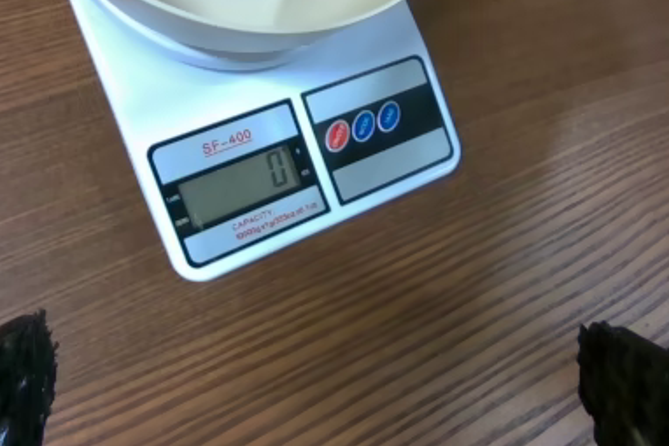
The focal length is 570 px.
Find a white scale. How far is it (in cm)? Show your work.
Pixel: (272, 149)
Opposite edges: (117, 120), (408, 10)
Span in pixels = sqrt((408 - 117)^2 + (120 - 10)^2) = 311 px
True span ≈ 14.9 cm
Distance from the camera = focal length * true span / span in pixels = 570 * 14.9 / 311 = 27.3 cm
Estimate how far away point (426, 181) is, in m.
0.28
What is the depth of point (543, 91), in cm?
33.3
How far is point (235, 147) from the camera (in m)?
0.25
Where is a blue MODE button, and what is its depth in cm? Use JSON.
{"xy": [389, 112], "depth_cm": 27.7}
